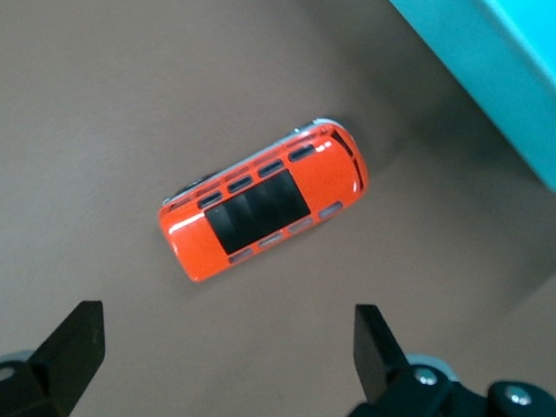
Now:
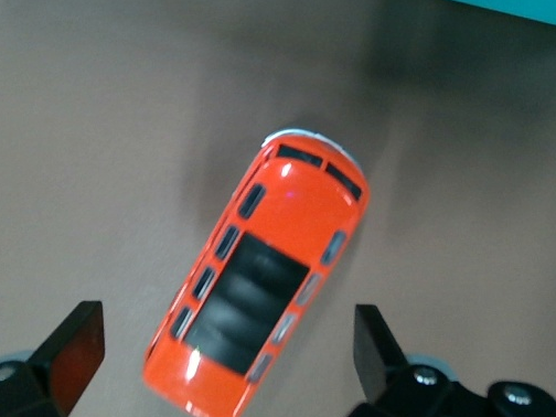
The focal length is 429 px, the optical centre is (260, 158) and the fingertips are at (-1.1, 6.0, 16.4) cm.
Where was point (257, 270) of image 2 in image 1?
[280, 196]
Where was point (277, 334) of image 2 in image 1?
[264, 241]
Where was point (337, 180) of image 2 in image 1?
[356, 171]
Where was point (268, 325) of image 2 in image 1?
[264, 233]
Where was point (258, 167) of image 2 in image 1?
[314, 134]
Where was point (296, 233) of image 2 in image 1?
[315, 187]
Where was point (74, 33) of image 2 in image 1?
out of view
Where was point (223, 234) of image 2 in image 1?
[271, 162]
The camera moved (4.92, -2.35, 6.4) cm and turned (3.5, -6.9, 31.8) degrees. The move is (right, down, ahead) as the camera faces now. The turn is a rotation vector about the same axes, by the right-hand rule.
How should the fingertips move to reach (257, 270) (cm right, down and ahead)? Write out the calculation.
Match in image 1: (280, 196)
Lens distortion: small
Without the rotation = (280, 196) rotated by (-3.5, 6.9, -31.8) degrees = (355, 191)
Shift in x = 355 - 257 = 98 px
Pixels from centre = 355 - 260 = 95 px
Depth = (focal length × move right - pixels from centre × move ahead) / shift = (429 × 4.92 - 95 × 6.4) / 98 = (2110.68 - 608) / 98 = 1502.68 / 98 = 15.3 cm
Right of the camera = (x - centre x) × depth / focal length = (257 - 260) × 15.3 / 429 = -0.1 cm
Down from the camera = (y - centre y) × depth / focal length = (270 - 158) × 15.3 / 429 = 4.0 cm
From the fingertips = (right, down, depth) - fingertips = (-0.1, 4.0, 15.3) - (-1.1, 6.0, 16.4) = (1.0, -2.0, -1.1) cm
Between the fingers? no
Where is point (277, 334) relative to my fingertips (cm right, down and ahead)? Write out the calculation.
Match in image 1: (264, 241)
Lens distortion: small
Without the rotation = (264, 241) rotated by (-3.5, 6.9, -31.8) degrees = (366, 239)
Shift in y = 239 - 334 = -95 px
Pixels from centre = 239 - 158 = 81 px
Depth = (focal length × move down - pixels from centre × move ahead) / shift = (429 × (-2.35) - 81 × 6.4) / (-95) = (-1008.15 - 518.4) / (-95) = -1526.55 / (-95) = 16.1 cm
Right of the camera = (x - centre x) × depth / focal length = (277 - 260) × 16.1 / 429 = 0.6 cm
Down from the camera = (y - centre y) × depth / focal length = (334 - 158) × 16.1 / 429 = 6.6 cm
From the fingertips = (right, down, depth) - fingertips = (0.6, 6.6, 16.1) - (-1.1, 6.0, 16.4) = (1.7, 0.6, -0.3) cm
Between the fingers? yes
